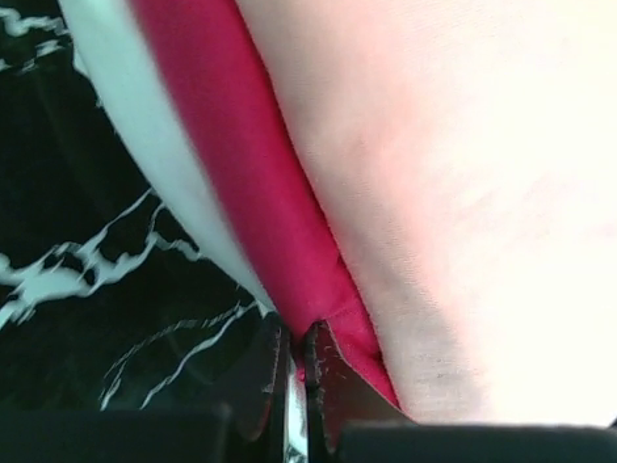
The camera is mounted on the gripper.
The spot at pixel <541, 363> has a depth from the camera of 17 centimeters.
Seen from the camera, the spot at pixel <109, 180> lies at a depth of 15 centimeters.
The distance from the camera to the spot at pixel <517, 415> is 17 centimeters.
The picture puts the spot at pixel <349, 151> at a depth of 14 centimeters.
